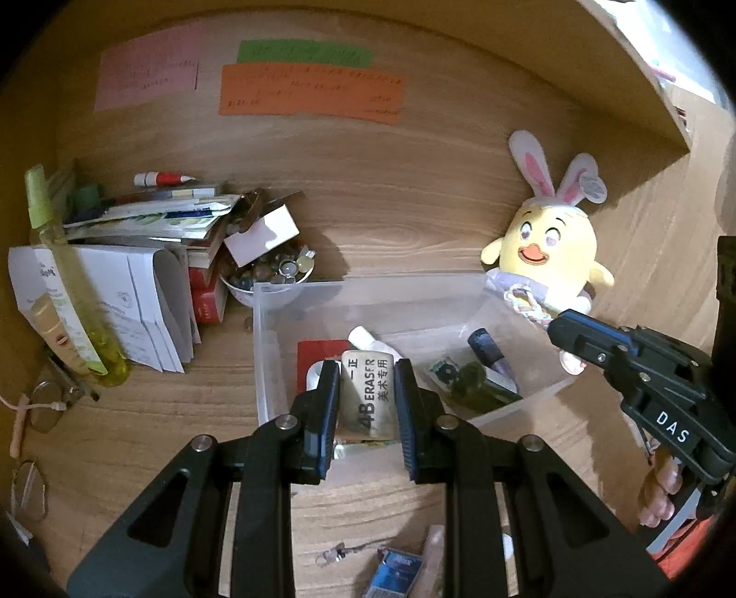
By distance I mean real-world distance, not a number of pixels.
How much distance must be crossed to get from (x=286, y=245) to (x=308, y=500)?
263 mm

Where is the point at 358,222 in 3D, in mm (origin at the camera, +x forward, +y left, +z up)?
(363, 13, 98)

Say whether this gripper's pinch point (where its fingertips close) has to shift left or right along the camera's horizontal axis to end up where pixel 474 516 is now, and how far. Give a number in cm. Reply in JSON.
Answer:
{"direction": "right", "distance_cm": 2.3}

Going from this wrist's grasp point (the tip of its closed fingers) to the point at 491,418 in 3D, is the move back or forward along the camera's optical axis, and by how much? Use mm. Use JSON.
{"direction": "forward", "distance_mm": 34}

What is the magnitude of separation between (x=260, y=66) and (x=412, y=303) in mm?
312

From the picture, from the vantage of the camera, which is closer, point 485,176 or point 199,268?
point 199,268

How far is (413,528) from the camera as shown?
0.516 feet

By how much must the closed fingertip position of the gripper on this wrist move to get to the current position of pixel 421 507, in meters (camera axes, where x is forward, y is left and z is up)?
(0.042, -0.041, -0.128)

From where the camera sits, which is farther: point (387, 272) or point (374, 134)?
point (387, 272)

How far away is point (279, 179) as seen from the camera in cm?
30.0

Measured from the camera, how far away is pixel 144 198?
23.5 centimetres

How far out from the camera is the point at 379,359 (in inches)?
4.94

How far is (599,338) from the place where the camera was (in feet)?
0.38

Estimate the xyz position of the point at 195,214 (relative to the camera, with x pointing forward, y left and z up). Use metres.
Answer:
(0.198, 0.145, 0.070)

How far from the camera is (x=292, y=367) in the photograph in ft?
0.86

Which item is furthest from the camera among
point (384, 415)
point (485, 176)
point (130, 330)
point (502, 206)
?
point (502, 206)

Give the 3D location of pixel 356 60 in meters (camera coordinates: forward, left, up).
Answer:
(0.231, 0.013, 0.262)

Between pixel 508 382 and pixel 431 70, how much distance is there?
0.35m

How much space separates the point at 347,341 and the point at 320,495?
0.15m

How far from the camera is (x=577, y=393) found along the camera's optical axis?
0.908 feet

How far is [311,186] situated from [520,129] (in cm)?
30.3

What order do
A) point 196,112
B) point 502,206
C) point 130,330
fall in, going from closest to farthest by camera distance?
point 130,330 → point 196,112 → point 502,206

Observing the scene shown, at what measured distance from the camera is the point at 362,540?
0.483 feet

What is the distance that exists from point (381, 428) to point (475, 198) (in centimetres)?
37.2

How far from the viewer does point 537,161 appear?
0.32 meters

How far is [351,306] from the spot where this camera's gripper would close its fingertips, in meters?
0.15

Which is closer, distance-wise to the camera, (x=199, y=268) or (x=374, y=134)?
(x=199, y=268)
